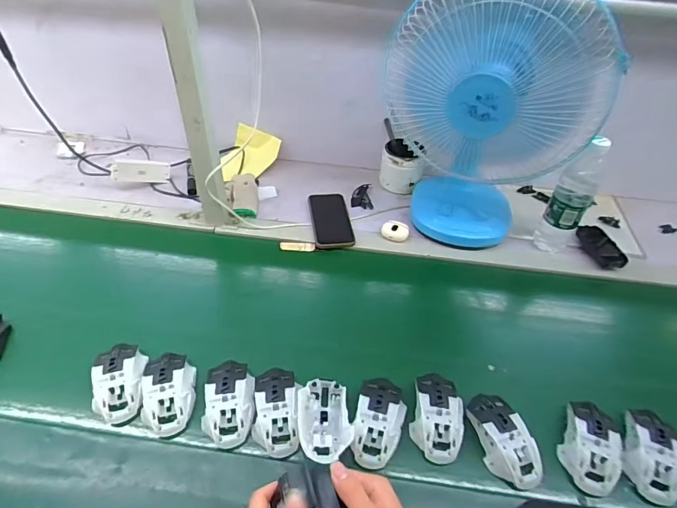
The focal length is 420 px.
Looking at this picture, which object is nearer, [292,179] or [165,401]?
[165,401]

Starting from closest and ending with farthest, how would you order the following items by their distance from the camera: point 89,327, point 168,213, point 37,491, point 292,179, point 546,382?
1. point 37,491
2. point 89,327
3. point 168,213
4. point 292,179
5. point 546,382

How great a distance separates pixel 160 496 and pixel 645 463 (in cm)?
58.8

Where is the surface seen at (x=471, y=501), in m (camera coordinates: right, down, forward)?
(0.157, 0.293, 0.497)

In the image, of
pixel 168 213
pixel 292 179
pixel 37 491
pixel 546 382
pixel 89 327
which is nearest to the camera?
pixel 37 491

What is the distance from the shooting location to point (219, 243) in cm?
106.7

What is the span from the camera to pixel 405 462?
20.82 inches

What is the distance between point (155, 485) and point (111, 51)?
88.2cm

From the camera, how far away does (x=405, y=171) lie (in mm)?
887

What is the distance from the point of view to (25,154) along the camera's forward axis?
98.5 centimetres

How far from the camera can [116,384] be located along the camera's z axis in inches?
21.82

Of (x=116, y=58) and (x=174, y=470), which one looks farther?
(x=116, y=58)

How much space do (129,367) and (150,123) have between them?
677 millimetres

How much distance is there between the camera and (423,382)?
1.910 ft

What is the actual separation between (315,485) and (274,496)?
0.05 metres

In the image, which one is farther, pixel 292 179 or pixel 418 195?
pixel 292 179

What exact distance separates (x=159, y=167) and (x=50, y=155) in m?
0.30

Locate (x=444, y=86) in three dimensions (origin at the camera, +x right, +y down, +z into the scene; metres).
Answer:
(0.157, -0.249, 0.622)

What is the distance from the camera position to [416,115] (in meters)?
0.70

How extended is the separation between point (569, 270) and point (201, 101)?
0.77 metres

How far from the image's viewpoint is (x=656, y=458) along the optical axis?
52.6 cm

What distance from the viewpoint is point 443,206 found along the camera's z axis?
810 millimetres

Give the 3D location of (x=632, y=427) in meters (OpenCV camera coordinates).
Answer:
(0.390, 0.231, 0.557)
